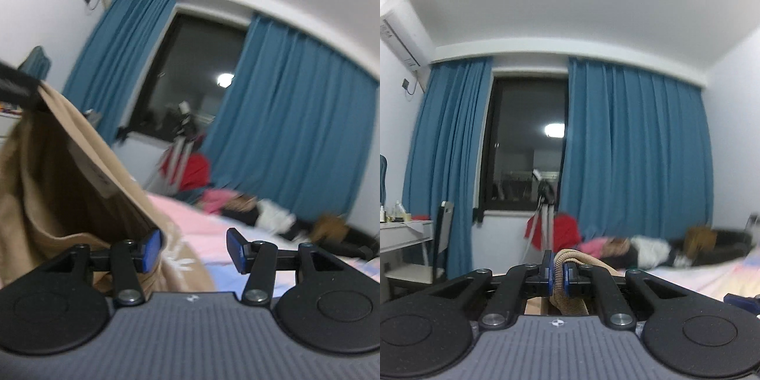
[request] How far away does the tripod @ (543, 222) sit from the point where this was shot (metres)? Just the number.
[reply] 1.26
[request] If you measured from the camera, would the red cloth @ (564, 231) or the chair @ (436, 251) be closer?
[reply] chair
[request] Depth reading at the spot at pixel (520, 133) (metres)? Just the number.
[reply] 2.03
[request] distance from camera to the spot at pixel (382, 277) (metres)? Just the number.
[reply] 1.17
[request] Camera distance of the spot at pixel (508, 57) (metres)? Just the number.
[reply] 1.84
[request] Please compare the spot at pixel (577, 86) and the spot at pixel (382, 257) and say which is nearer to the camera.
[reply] spot at pixel (382, 257)
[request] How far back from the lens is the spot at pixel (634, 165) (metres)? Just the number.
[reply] 1.90
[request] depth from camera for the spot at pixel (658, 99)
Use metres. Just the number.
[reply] 1.97
